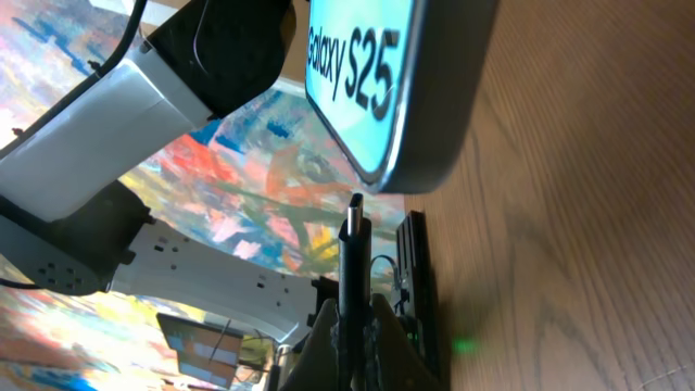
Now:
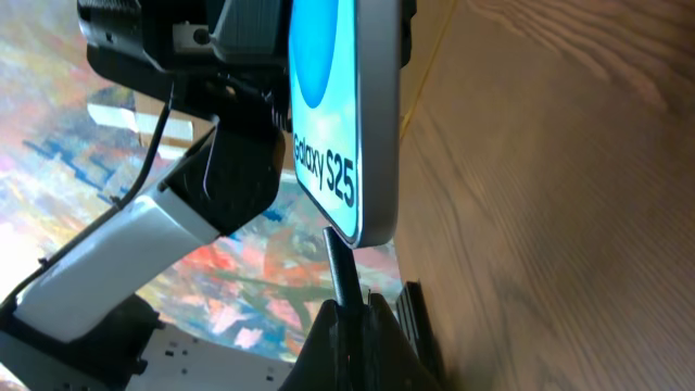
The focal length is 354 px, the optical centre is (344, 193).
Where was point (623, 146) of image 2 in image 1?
out of view
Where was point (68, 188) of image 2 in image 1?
[66, 77]
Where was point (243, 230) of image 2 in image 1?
[247, 142]
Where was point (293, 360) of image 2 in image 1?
[288, 274]
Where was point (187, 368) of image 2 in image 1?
[177, 265]
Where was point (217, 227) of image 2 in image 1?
[209, 106]
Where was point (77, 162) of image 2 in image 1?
[73, 49]
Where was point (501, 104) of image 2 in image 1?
[554, 19]
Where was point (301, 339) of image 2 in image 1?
[298, 257]
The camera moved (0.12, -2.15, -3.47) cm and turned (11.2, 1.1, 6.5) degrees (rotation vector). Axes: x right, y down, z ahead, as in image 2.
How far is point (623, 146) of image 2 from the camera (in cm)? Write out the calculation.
Same point in image 1: out of view, so can't triangulate
Estimated depth ≈ 26.6 cm
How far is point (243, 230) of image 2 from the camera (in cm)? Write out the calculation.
Same point in image 1: (247, 142)
Lens distortion: small
Without the rotation = (247, 142) rotated by (-11.2, -1.1, -6.5) degrees = (239, 223)
Parallax in y = 223 - 230 = -7 px, too small to triangulate
Estimated depth ≈ 101.1 cm
